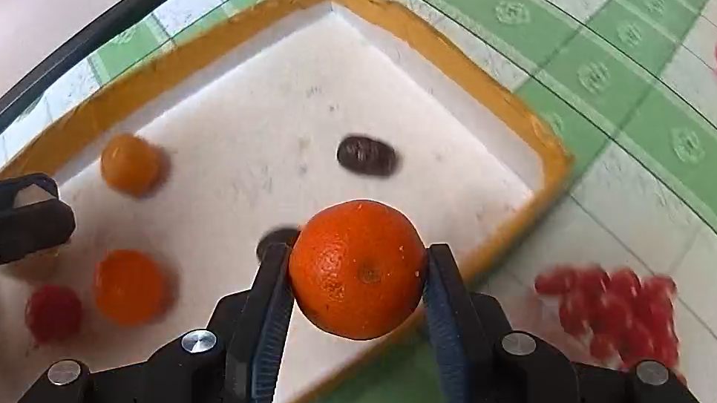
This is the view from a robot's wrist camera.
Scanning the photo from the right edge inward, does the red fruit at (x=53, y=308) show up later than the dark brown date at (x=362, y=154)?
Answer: Yes
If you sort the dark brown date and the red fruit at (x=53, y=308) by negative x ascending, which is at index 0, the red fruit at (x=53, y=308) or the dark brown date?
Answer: The dark brown date
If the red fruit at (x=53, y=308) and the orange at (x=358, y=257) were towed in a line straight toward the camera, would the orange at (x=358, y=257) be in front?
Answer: Yes
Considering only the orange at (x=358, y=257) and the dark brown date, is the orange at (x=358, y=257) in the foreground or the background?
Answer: The foreground
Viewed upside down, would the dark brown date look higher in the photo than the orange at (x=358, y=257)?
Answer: No
